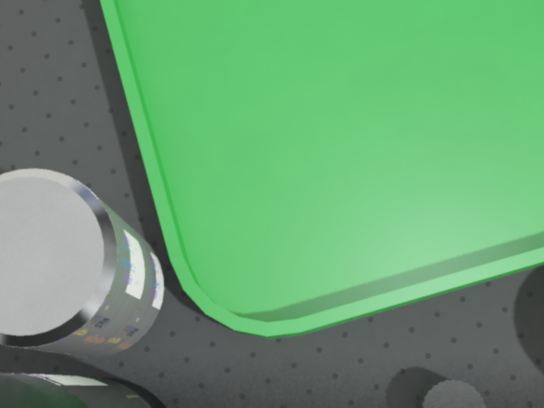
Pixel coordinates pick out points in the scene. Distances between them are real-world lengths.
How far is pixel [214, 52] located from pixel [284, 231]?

9.8cm.

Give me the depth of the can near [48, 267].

34.3cm.

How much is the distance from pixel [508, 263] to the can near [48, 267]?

20.7cm.

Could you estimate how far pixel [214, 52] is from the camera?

48.1cm.

